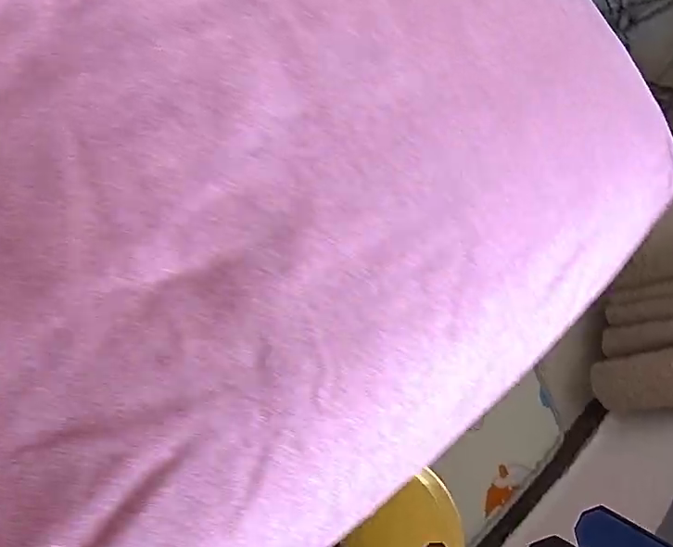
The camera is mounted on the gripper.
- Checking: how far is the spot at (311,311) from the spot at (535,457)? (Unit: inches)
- About 36.3 inches
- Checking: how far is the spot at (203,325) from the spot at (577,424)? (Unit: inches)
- About 42.0 inches
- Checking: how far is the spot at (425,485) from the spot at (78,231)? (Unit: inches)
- About 18.3 inches
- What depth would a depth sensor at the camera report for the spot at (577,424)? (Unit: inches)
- About 43.7 inches
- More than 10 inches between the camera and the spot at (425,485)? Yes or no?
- Yes
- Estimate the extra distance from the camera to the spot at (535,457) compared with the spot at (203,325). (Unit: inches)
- About 30.8 inches
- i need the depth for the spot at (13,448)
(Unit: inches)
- About 8.0 inches
